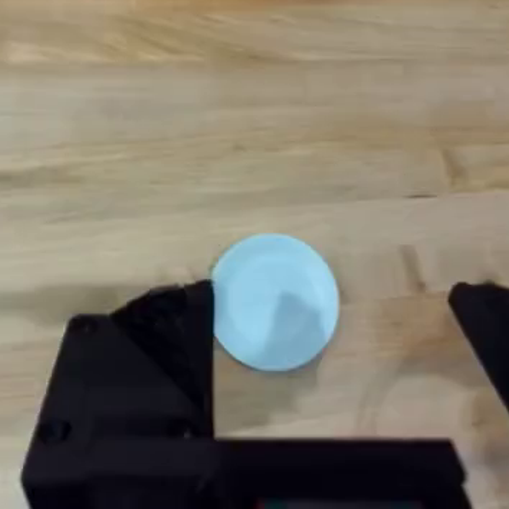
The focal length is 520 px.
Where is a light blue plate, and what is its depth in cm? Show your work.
Pixel: (273, 283)
Endpoints: (275, 235), (275, 370)
Size in the image = 370 - 235 = 135 px
Physical size ≈ 11.4 cm
Depth = focal length · physical size / size in the image = 520 · 11.4 / 135 = 43.9 cm
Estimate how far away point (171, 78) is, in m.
0.46
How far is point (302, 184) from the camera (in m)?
0.47
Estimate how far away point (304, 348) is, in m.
0.44
